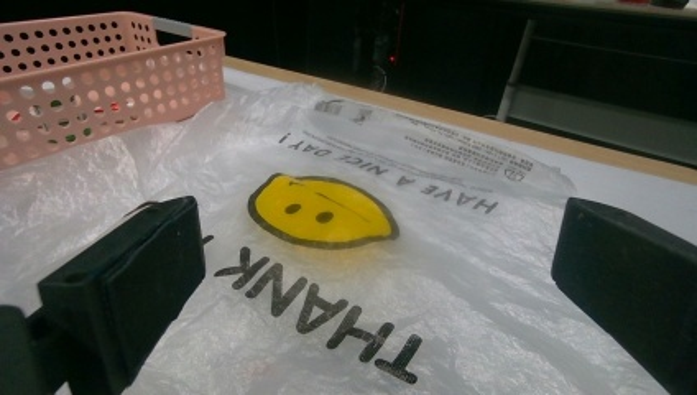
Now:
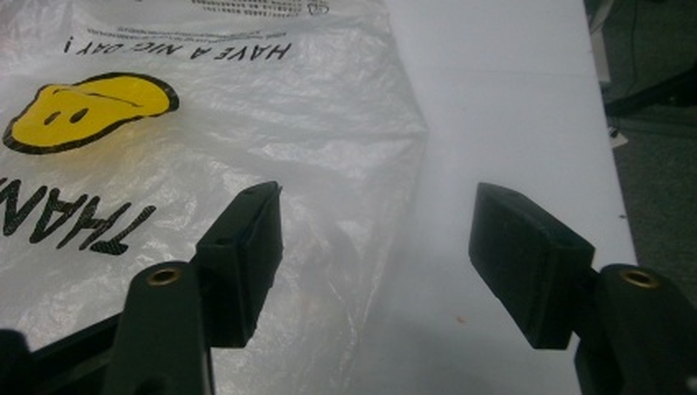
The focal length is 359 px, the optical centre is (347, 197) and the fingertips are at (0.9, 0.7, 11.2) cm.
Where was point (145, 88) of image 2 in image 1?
[365, 202]
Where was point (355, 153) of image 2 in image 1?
[598, 341]
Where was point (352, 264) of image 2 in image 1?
out of view
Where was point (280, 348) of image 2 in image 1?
out of view
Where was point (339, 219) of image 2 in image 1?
out of view
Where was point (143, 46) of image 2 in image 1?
[353, 160]
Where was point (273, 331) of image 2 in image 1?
out of view
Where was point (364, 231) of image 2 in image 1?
out of view
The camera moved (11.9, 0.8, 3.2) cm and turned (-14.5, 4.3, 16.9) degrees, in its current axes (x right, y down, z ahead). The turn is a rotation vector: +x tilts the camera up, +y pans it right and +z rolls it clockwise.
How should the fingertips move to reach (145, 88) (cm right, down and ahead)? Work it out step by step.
Same point in image 1: (365, 202)
Lens distortion: small
Corrected for the turn = (365, 202) rotated by (14.5, -4.3, -16.9) degrees = (325, 109)
Disparity in x = 325 - 145 = 180 px
Pixels from centre = 325 - 347 = -22 px
Depth = (focal length · move right - pixels from centre · move ahead) / disparity = (359 · 11.9 - (-22) · 3.2) / 180 = (4272.1 - (-70.4)) / 180 = 4342.5 / 180 = 24.1 cm
Right of the camera ≈ -13.7 cm
Down from the camera ≈ -7.4 cm
From the fingertips = (right, down, depth) - fingertips = (-13.7, -7.4, 24.1) - (0.9, 0.7, 11.2) = (-14.6, -8.1, 12.9) cm
Between the fingers? no
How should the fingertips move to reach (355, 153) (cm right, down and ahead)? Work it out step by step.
Same point in image 1: (598, 341)
Lens distortion: small
Corrected for the turn = (598, 341) rotated by (14.5, -4.3, -16.9) degrees = (566, 173)
Disparity in x = 566 - 355 = 211 px
Pixels from centre = 566 - 347 = 219 px
Depth = (focal length · move right - pixels from centre · move ahead) / disparity = (359 · 11.9 - 219 · 3.2) / 211 = (4272.1 - 700.8) / 211 = 3571.3 / 211 = 16.9 cm
Right of the camera = (x - centre x) · depth / focal length = (355 - 347) · 16.9 / 359 = 0.4 cm
Down from the camera = (y - centre y) · depth / focal length = (153 - 197) · 16.9 / 359 = -2.1 cm
From the fingertips = (right, down, depth) - fingertips = (0.4, -2.1, 16.9) - (0.9, 0.7, 11.2) = (-0.5, -2.8, 5.7) cm
Between the fingers? no
